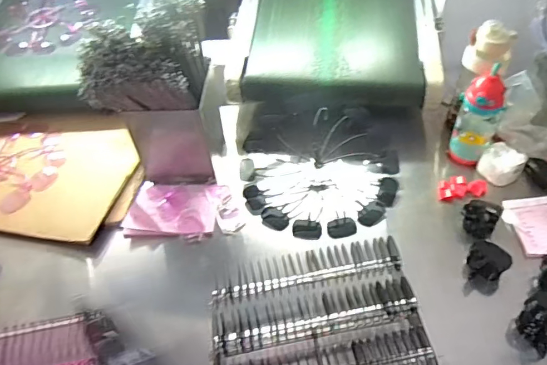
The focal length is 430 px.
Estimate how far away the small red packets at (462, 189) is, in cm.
87.2
